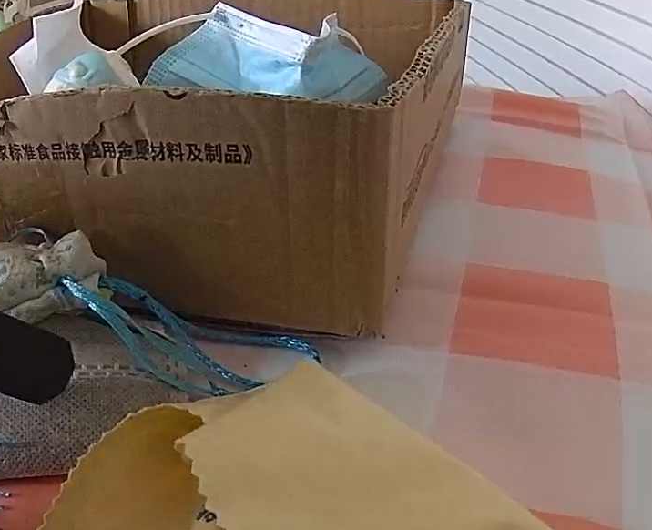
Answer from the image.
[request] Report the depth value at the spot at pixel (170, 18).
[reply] 17 inches.
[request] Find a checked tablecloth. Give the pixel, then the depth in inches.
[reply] (585, 321), 9 inches
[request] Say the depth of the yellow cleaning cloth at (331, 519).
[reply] 5 inches.
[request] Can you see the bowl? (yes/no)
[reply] No.
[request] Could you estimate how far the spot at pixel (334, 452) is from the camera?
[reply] 6 inches.
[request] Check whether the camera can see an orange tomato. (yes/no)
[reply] No.
